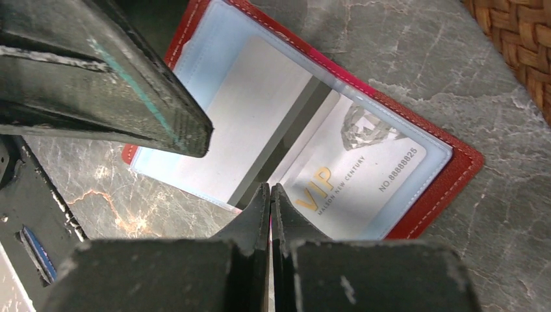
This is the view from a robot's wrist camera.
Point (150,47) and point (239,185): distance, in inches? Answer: Around 3.8in.
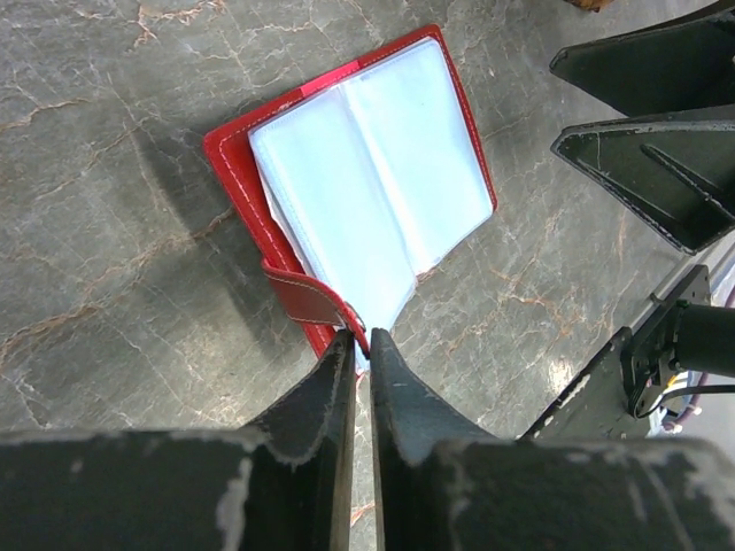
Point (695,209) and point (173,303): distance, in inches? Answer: Around 8.7in.
